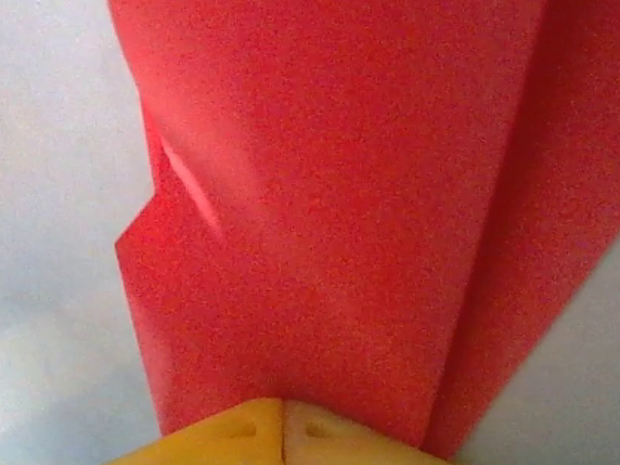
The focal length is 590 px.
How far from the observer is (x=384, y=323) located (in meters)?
0.076

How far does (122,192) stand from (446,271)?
6.1 centimetres

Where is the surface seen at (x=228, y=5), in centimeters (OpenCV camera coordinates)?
(-1.0, -2.9, 7.3)

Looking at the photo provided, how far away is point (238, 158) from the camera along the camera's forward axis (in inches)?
3.16

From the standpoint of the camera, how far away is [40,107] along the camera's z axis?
0.362 ft

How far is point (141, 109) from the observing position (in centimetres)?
9.1

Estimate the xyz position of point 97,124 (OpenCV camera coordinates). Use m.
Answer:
(-0.038, -0.019, 0.101)

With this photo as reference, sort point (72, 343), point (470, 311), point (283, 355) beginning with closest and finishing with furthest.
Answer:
point (470, 311) < point (283, 355) < point (72, 343)

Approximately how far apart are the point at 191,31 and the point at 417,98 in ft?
0.111

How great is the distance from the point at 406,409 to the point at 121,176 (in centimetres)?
6.1

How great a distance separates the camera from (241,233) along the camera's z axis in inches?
3.37

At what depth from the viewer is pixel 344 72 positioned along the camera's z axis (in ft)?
0.219

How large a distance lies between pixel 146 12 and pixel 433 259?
5.3 cm

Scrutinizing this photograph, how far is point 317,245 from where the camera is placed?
7.8 cm

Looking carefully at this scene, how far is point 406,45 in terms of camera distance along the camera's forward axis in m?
0.062

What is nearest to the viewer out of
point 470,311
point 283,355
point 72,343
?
point 470,311

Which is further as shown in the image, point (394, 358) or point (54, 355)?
point (54, 355)

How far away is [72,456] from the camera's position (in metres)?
0.163

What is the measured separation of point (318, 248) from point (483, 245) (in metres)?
0.022

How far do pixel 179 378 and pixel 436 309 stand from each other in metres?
0.058

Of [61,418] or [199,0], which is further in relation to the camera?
[61,418]

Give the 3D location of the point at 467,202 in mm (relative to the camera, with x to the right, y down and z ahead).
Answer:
(17, -3, 64)

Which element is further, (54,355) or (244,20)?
(54,355)
